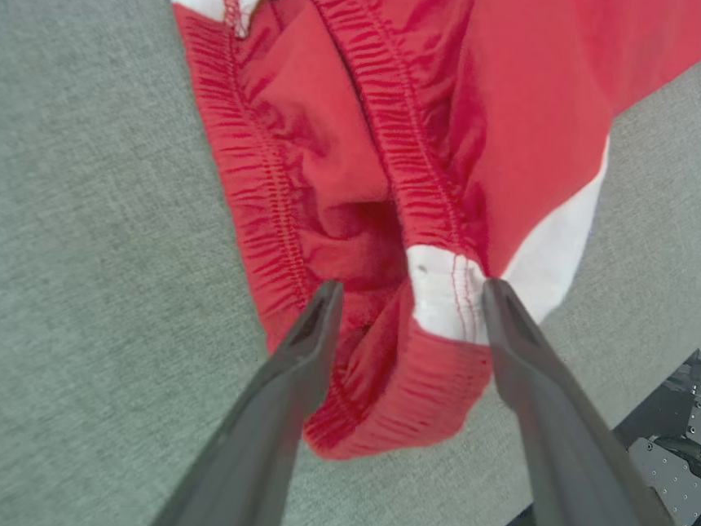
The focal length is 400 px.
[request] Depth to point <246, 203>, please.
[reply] About 12.8 centimetres.
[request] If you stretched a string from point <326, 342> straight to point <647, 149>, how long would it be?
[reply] About 19.5 centimetres.
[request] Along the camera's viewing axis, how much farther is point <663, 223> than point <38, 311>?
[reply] About 5.7 centimetres.
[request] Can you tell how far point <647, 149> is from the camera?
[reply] About 17.9 centimetres.
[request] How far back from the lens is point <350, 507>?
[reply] About 13.1 centimetres.
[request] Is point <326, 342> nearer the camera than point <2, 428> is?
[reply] Yep.
